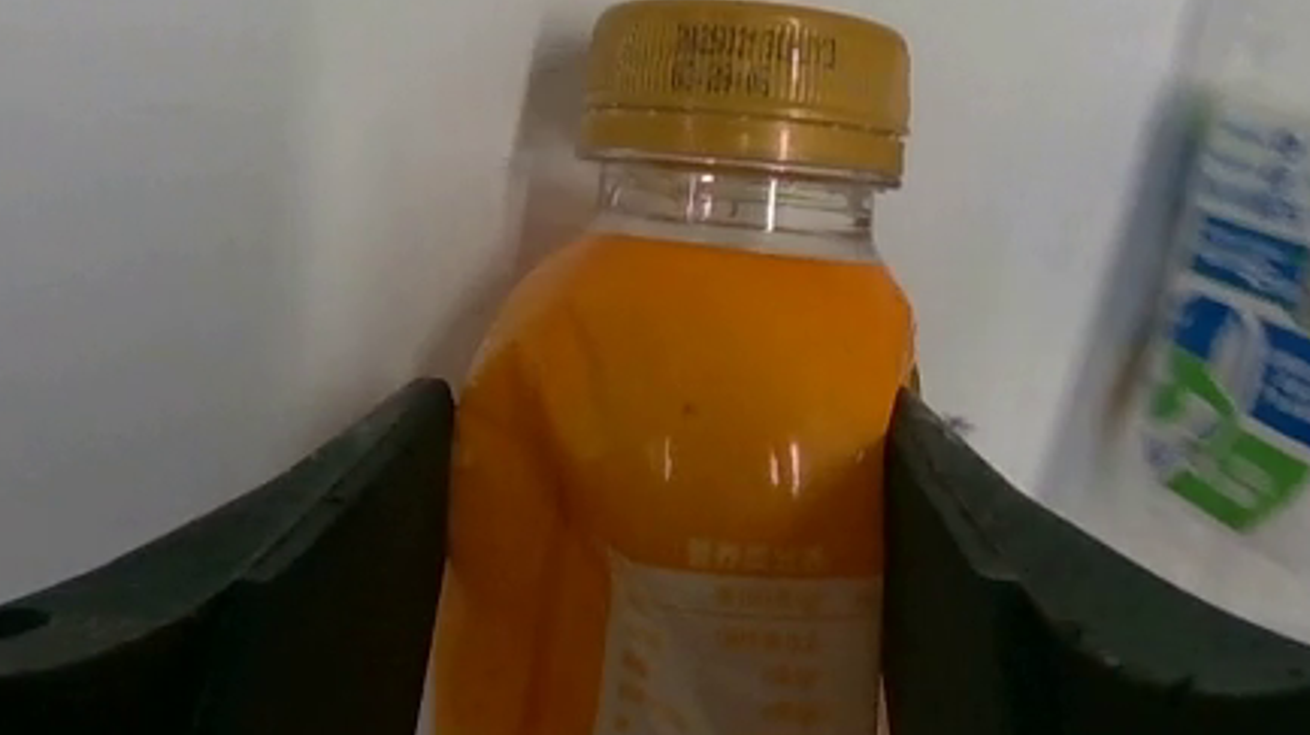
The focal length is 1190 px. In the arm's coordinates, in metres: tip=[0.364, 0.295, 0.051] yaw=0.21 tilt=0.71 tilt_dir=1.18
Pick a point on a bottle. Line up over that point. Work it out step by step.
Bottle: pixel (655, 682)
Where the gripper would land: (658, 409)
Gap right in the picture: about -0.014 m
Gap up in the picture: about -0.013 m
Picture right, in the arm's axes = (cos(yaw), sin(yaw)) = (cos(0.21), sin(0.21)) = (0.978, 0.208)
Picture up, in the arm's axes = (-sin(yaw), cos(yaw)) = (-0.208, 0.978)
Move = gap right * picture right + gap up * picture up = -0.014 * (0.978, 0.208) + (-0.013) * (-0.208, 0.978) = (-0.011, -0.016) m
Goal = tip + move = (0.364, 0.295) + (-0.011, -0.016) = (0.353, 0.279) m
Length of the move = sqrt((-0.011)^2 + (-0.016)^2) = 0.019 m
Lined up to begin with (within 0.02 m)? 0.019 < 0.02, so yes
